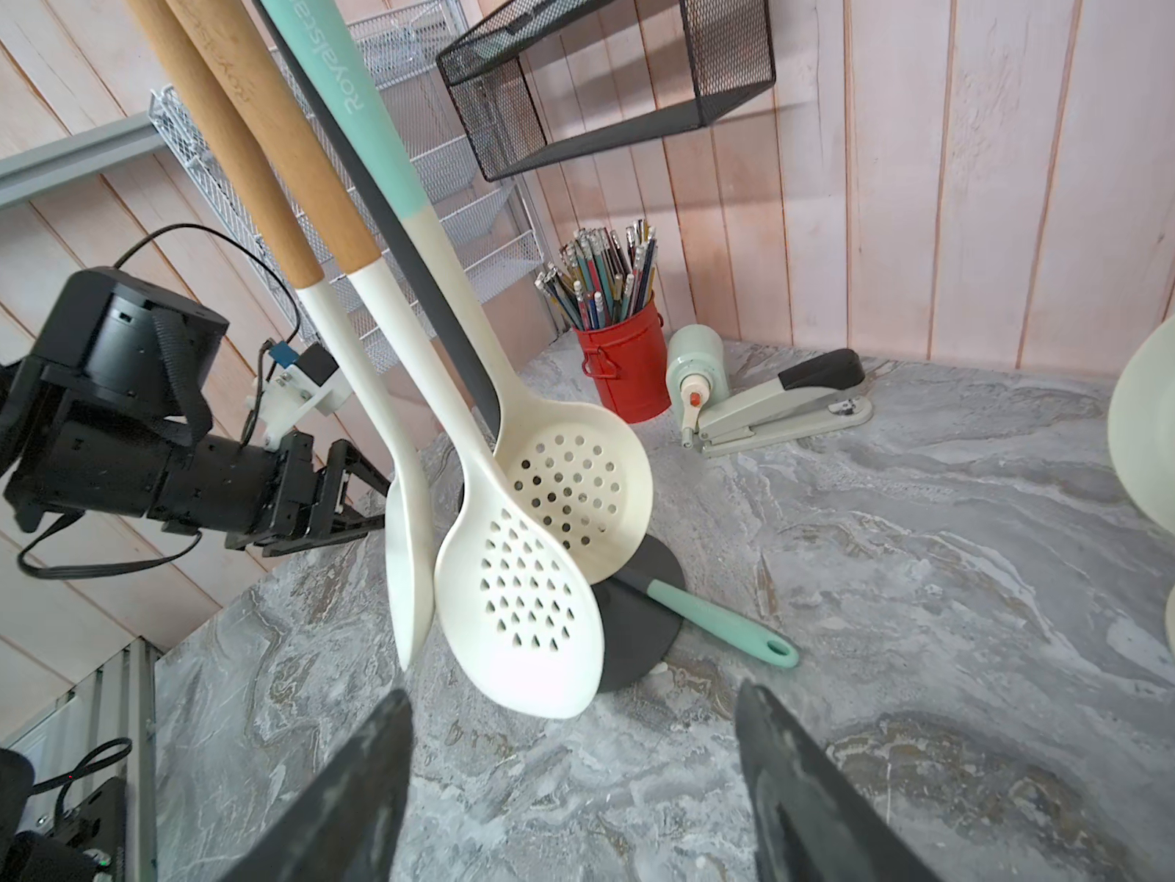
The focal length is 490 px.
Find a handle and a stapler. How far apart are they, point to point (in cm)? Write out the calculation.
Handle: at (323, 203), depth ~ 19.2 cm
Stapler: at (808, 402), depth ~ 44.4 cm
Difference across the image ~ 31.0 cm
Depth difference = 44.4 - 19.2 = 25.2 cm
Total distance = sqrt(difference across the image**2 + depth difference**2) = sqrt(31.0**2 + 25.2**2) = 40.0 cm
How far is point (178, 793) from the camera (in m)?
0.413
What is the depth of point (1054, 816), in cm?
22.4
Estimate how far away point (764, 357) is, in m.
0.576
